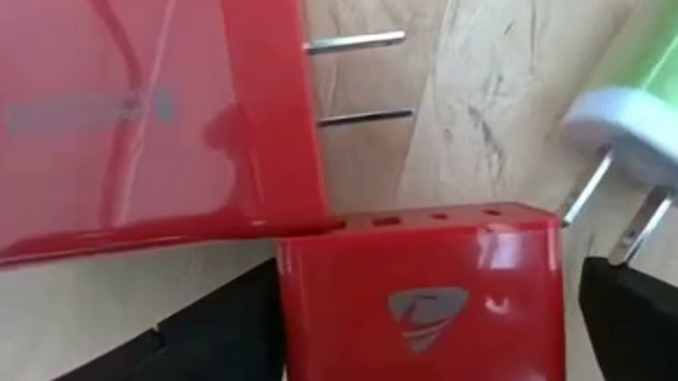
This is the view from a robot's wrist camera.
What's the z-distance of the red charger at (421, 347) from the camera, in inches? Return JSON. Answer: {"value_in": 3.3}
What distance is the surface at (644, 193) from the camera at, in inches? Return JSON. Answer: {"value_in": 4.4}
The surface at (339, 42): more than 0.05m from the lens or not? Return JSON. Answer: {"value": true}
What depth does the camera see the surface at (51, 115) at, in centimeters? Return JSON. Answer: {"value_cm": 8.3}
